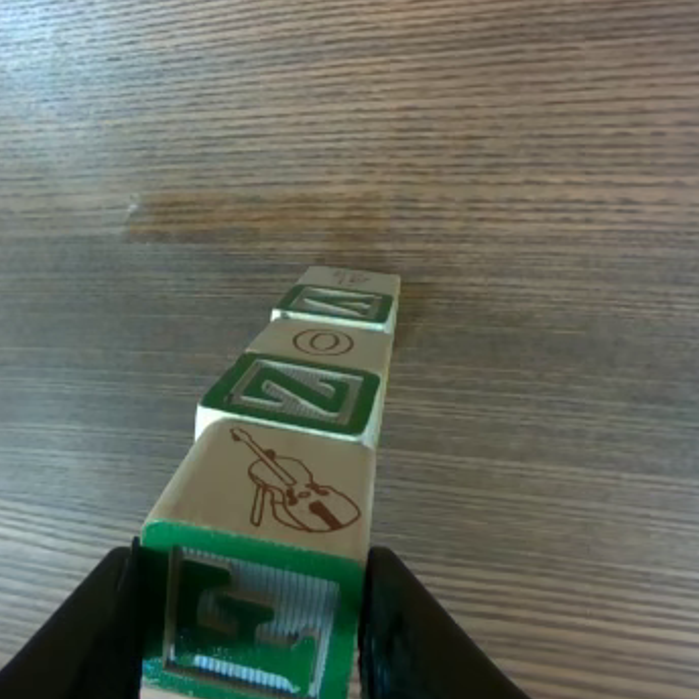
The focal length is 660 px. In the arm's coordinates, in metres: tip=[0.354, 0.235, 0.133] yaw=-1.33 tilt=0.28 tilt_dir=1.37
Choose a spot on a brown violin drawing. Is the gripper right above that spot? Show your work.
Brown violin drawing: at (311, 509)
Spot straight below the gripper: (252, 579)
Error right in the picture ≈ 0.008 m
Error up in the picture ≈ 0.011 m
Picture right, in the arm's axes = (cos(yaw), sin(yaw)) = (cos(-1.33), sin(-1.33)) = (0.238, -0.971)
Picture up, in the arm's axes = (-sin(yaw), cos(yaw)) = (0.971, 0.238)
Move = error right · picture right + error up · picture up = 0.008 · (0.238, -0.971) + 0.011 · (0.971, 0.238) = (0.013, -0.005) m
Goal = tip + move = (0.354, 0.235) + (0.013, -0.005) = (0.367, 0.230) m
Distance to move = √(0.013² + (-0.005)²) = 0.014 m
Lined up (within 0.02 m)? 0.014 < 0.02, so yes
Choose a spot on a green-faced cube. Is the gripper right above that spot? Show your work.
Green-faced cube: at (263, 513)
Spot straight below the gripper: (252, 579)
Error right in the picture ≈ 0.002 m
Error up in the picture ≈ 0.012 m
Picture right, in the arm's axes = (cos(yaw), sin(yaw)) = (cos(-1.33), sin(-1.33)) = (0.238, -0.971)
Picture up, in the arm's axes = (-sin(yaw), cos(yaw)) = (0.971, 0.238)
Move = error right · picture right + error up · picture up = 0.002 · (0.238, -0.971) + 0.012 · (0.971, 0.238) = (0.012, 0.001) m
Goal = tip + move = (0.354, 0.235) + (0.012, 0.001) = (0.366, 0.236) m
Distance to move = √(0.012² + 0.001²) = 0.012 m
Lined up (within 0.02 m)? 0.012 < 0.02, so yes
